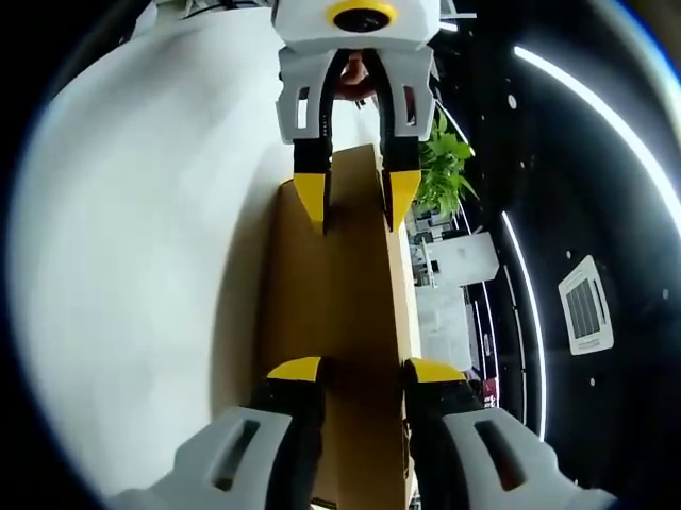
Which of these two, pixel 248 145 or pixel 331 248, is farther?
pixel 248 145

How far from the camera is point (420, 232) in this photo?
211.38 inches

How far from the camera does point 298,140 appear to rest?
131 millimetres

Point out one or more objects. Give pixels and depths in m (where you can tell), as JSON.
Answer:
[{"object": "green plant", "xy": [442, 165], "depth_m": 0.625}, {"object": "white bench", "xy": [138, 244]}]

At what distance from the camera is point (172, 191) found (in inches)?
4.32

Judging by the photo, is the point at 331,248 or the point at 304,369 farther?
the point at 331,248

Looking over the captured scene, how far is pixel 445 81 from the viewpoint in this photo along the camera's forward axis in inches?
150.60

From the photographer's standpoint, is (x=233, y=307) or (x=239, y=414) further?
(x=233, y=307)

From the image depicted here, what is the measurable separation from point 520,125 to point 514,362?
5171 mm

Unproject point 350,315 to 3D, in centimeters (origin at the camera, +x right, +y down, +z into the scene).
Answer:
(-0.4, 3.3, 13.1)

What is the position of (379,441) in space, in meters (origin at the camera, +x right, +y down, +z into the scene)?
(0.012, 0.097, 0.090)

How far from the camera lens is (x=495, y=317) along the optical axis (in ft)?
16.57

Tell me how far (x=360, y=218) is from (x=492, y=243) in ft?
19.45

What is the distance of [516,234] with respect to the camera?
11.767 ft

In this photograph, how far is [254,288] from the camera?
0.17 meters

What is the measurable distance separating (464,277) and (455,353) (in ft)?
15.12

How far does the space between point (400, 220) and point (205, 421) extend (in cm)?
20.3

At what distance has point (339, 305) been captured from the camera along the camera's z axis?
137mm
